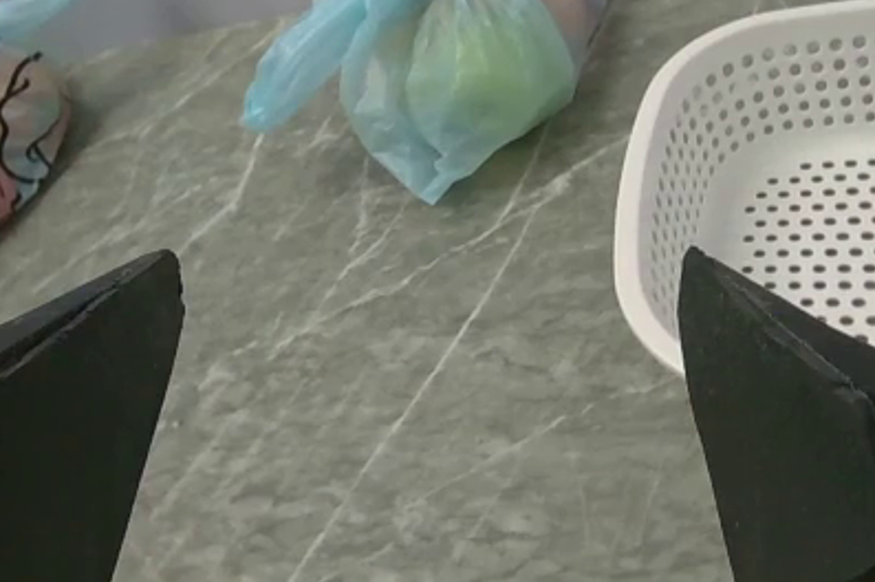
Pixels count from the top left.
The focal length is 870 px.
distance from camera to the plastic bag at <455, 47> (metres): 0.56
